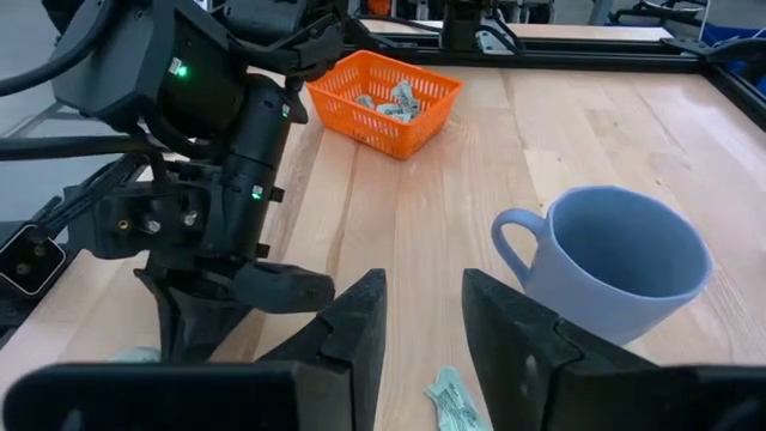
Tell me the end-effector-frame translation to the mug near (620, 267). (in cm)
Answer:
15.1 right, 6.9 down, 14.1 forward
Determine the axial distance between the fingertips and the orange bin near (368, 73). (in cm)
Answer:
43.5
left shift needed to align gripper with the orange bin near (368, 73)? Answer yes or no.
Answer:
Yes.
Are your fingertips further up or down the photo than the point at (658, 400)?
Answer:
Up.
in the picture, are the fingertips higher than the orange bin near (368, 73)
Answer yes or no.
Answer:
No.
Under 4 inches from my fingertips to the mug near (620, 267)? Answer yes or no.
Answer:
No.
